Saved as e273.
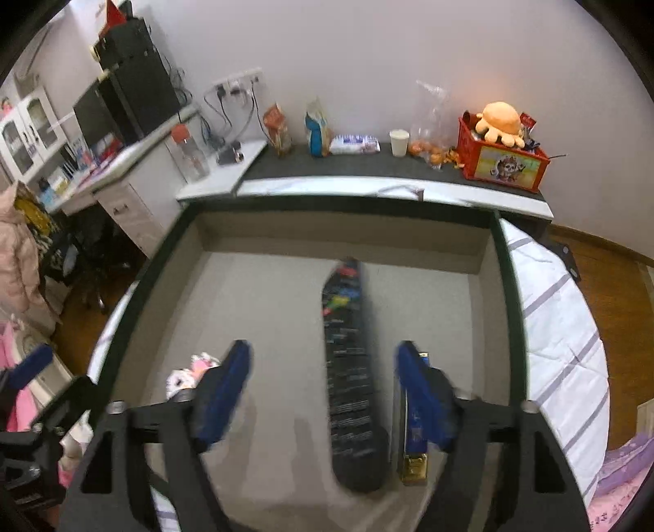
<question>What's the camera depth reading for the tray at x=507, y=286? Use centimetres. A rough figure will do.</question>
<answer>That's 13 centimetres.</answer>
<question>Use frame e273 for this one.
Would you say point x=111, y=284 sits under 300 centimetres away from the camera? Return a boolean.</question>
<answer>True</answer>
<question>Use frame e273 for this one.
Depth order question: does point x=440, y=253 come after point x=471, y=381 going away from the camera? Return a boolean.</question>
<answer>True</answer>
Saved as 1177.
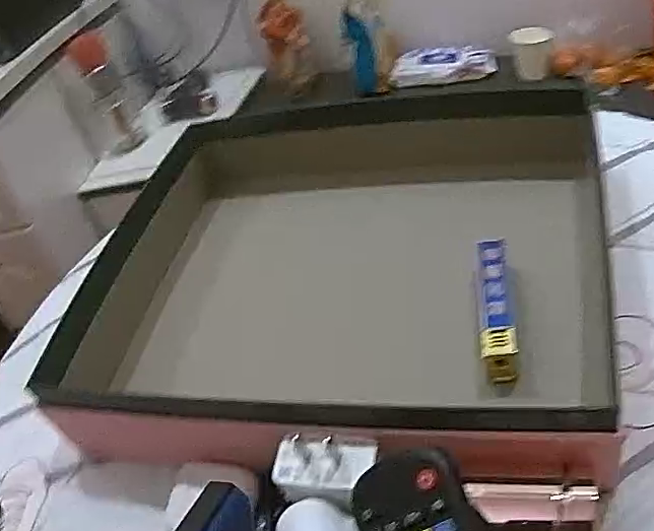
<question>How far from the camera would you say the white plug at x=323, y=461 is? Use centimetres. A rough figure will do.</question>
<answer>The depth is 23 centimetres.</answer>
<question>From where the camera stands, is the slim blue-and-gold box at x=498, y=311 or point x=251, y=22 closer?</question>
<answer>The slim blue-and-gold box at x=498, y=311 is the nearer one.</answer>
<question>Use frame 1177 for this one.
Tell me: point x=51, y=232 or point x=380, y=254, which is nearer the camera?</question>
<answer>Point x=380, y=254 sits closer.</answer>
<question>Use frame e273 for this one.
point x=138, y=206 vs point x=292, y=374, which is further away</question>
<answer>It would be point x=138, y=206.</answer>
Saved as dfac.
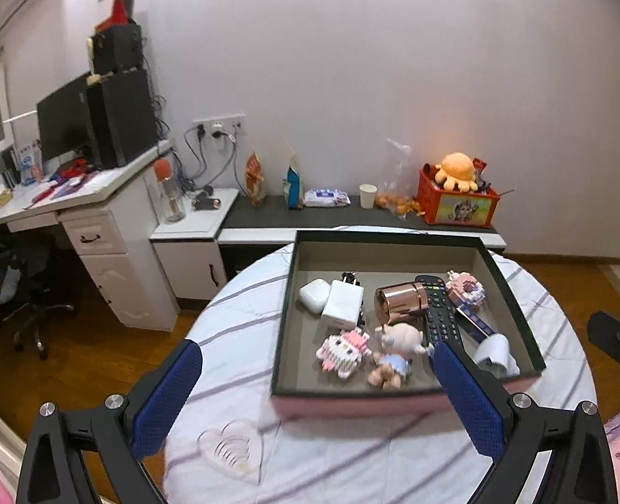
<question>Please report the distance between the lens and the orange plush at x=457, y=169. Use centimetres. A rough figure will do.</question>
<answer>Looks like 98 centimetres.</answer>
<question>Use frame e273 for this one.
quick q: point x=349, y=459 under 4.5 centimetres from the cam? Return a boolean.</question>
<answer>False</answer>
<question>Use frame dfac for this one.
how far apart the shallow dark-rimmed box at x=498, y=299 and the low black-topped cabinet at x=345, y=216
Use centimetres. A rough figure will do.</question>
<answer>85 centimetres</answer>
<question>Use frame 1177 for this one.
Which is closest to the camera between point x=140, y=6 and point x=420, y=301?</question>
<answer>Point x=420, y=301 is nearer the lens.</answer>
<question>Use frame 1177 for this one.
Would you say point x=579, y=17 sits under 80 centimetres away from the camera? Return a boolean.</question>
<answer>False</answer>
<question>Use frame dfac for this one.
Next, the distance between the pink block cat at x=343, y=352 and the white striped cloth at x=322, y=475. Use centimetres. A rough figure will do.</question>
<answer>13 centimetres or so.</answer>
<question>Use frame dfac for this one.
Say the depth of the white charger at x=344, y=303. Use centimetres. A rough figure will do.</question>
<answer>I'd say 31 centimetres.</answer>
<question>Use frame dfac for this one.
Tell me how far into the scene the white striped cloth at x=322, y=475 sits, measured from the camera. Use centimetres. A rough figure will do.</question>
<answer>Close to 19 centimetres.</answer>
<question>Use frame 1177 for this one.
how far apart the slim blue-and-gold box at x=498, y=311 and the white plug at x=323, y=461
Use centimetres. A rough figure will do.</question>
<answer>I'd say 11 centimetres.</answer>
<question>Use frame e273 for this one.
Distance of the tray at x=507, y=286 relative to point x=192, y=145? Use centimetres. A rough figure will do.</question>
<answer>My estimate is 107 centimetres.</answer>
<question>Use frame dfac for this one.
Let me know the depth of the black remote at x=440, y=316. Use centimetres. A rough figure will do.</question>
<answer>31 centimetres.</answer>
